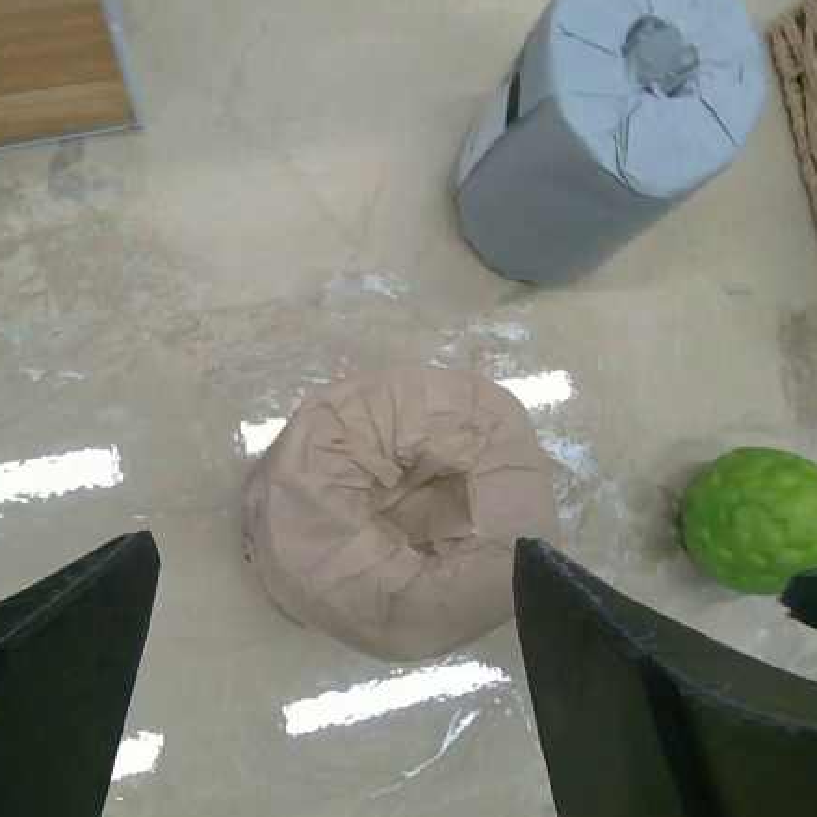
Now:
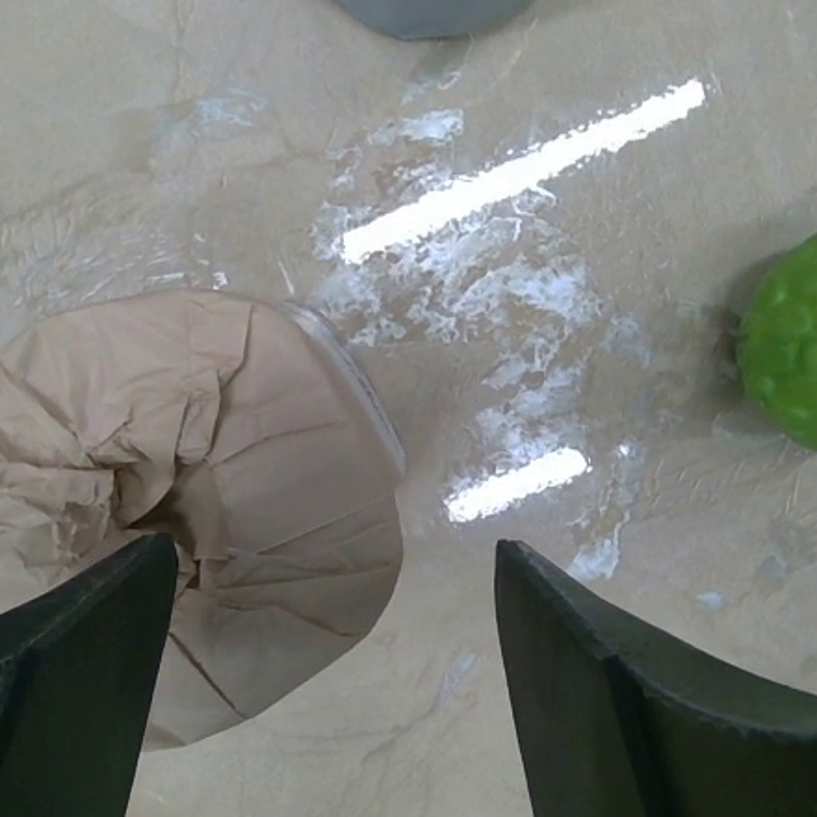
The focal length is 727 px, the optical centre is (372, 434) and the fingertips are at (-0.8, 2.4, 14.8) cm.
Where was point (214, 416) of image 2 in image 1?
[482, 446]
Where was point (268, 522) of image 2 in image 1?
[498, 517]
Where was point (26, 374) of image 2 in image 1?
[369, 395]
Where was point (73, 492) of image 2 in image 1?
[383, 474]
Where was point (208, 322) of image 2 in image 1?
[486, 393]
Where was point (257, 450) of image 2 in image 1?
[498, 472]
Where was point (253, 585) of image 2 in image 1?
[481, 555]
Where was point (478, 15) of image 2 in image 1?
[556, 276]
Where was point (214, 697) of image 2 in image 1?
[444, 628]
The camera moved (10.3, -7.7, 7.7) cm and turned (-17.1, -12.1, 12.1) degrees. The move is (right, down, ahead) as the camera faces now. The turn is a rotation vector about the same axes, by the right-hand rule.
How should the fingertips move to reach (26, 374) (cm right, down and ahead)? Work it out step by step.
Same point in image 1: (369, 395)
Lens distortion: small
Without the rotation = (369, 395) rotated by (17.1, 12.1, -12.1) degrees = (496, 149)
Shift in x = 496 - 26 = 470 px
Pixels from centre = 496 - 372 = 124 px
Depth = (focal length × move right - pixels from centre × move ahead) / shift = (727 × 10.3 - 124 × 7.7) / 470 = (7488.1 - 954.8) / 470 = 6533.3 / 470 = 13.9 cm
Right of the camera = (x - centre x) × depth / focal length = (26 - 372) × 13.9 / 727 = -6.6 cm
Down from the camera = (y - centre y) × depth / focal length = (374 - 434) × 13.9 / 727 = -1.1 cm
Offset = (right, down, depth) - fingertips = (-6.6, -1.1, 13.9) - (-0.8, 2.4, 14.8) = (-5.8, -3.5, -0.9) cm
Between the fingers? no
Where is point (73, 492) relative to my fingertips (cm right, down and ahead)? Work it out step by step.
Same point in image 1: (383, 474)
Lens distortion: small
Without the rotation = (383, 474) rotated by (17.1, 12.1, -12.1) degrees = (527, 232)
Shift in x = 527 - 73 = 454 px
Pixels from centre = 527 - 372 = 155 px
Depth = (focal length × move right - pixels from centre × move ahead) / shift = (727 × 10.3 - 155 × 7.7) / 454 = (7488.1 - 1193.5) / 454 = 6294.6 / 454 = 13.9 cm
Right of the camera = (x - centre x) × depth / focal length = (73 - 372) × 13.9 / 727 = -5.7 cm
Down from the camera = (y - centre y) × depth / focal length = (492 - 434) × 13.9 / 727 = 1.1 cm
Offset = (right, down, depth) - fingertips = (-5.7, 1.1, 13.9) - (-0.8, 2.4, 14.8) = (-4.9, -1.3, -0.9) cm
Between the fingers? maybe
